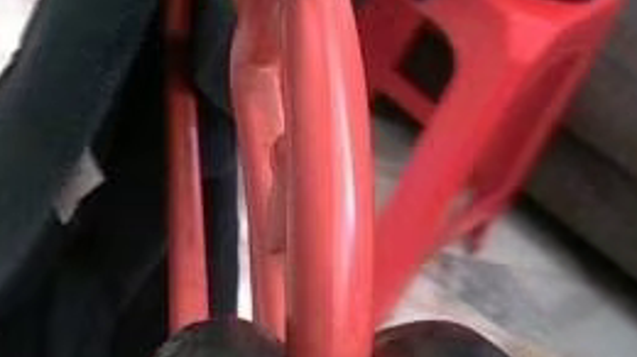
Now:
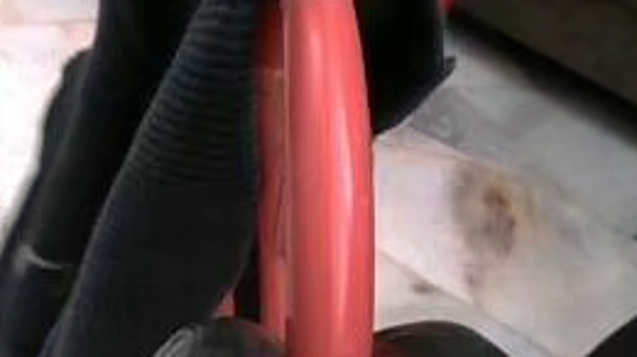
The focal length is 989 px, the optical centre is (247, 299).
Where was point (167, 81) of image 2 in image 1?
moved
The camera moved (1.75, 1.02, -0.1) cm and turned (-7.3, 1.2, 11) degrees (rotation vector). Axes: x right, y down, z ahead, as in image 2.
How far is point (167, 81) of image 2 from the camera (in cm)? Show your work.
Same point in image 1: it moved, so can't triangulate
Depth by eye ≈ 13.7 cm
